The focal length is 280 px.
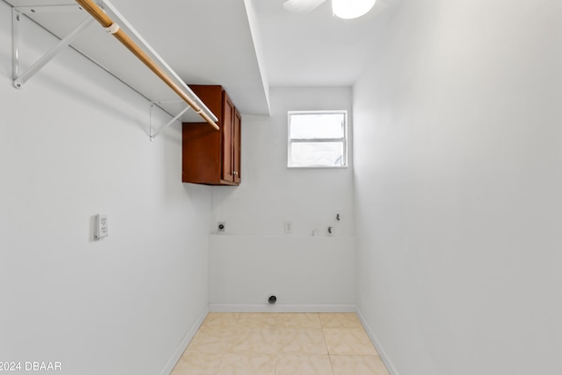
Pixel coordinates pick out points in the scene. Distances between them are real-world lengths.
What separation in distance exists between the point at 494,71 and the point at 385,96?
118 cm

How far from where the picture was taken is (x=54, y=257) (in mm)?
1068

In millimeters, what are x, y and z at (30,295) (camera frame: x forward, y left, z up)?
(963, 866, -373)

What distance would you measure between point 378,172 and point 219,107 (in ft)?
4.63

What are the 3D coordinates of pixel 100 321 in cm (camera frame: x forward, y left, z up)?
(131, 85, -63)

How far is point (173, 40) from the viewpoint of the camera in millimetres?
1524

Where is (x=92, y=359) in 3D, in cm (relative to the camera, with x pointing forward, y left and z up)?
(125, 85, -77)

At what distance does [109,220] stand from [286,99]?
2.41 metres

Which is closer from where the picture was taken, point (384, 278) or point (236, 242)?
point (384, 278)

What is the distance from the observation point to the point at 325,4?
186 centimetres

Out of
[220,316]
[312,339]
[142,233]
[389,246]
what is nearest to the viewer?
[142,233]

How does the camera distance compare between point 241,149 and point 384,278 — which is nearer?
point 384,278

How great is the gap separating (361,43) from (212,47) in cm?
134

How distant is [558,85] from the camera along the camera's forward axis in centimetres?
79

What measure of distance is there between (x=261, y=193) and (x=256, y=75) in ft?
4.81

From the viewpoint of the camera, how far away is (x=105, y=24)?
0.79 metres

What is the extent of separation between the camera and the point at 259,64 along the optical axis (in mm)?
1928

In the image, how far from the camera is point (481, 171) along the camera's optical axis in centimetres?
109

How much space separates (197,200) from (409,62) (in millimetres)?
2108

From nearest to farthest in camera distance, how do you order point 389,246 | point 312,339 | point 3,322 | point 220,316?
point 3,322 → point 389,246 → point 312,339 → point 220,316

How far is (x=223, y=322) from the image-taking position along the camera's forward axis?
2.87 metres

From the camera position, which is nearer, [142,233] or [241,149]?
[142,233]

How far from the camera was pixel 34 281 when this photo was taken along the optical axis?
3.21ft
